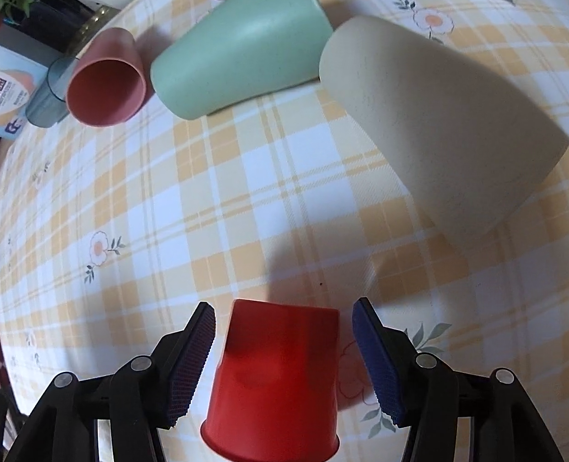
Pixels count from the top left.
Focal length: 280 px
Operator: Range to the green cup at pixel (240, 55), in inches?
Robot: 4.8 inches or so.
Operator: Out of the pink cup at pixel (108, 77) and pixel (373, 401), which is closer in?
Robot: Pixel (373, 401) is nearer.
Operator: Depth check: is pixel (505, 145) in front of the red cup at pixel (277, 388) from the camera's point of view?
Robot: Yep
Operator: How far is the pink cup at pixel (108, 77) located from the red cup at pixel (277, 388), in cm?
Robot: ~28.7 centimetres
